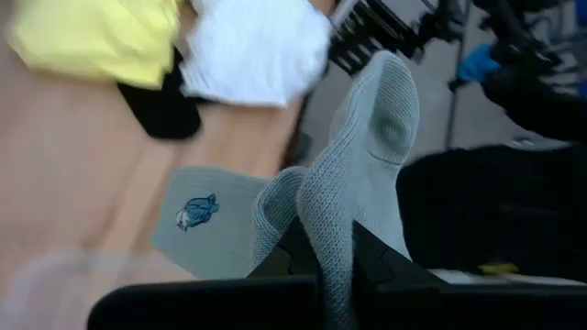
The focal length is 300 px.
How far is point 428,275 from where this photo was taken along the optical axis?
61 millimetres

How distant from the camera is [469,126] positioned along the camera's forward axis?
2803 millimetres

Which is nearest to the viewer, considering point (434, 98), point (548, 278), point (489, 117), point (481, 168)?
point (548, 278)

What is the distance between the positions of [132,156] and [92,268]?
166 millimetres

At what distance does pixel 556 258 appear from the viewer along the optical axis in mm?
607

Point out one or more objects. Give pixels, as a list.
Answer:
- sage-green sock (353, 196)

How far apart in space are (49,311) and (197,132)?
313mm

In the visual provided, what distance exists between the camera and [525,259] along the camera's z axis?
644 mm

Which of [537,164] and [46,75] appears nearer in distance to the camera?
[46,75]

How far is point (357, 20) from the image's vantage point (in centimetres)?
78.2

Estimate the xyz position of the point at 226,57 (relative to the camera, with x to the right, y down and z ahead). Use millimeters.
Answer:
(-115, -183, 487)

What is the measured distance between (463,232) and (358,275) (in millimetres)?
788

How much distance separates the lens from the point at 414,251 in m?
0.855

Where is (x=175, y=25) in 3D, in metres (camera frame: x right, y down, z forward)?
(-0.173, -0.206, 0.425)

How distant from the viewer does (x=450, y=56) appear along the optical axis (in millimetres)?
2770

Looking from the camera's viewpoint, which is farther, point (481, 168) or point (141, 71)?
point (481, 168)

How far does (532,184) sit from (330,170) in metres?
0.771

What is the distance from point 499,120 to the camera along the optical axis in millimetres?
3145
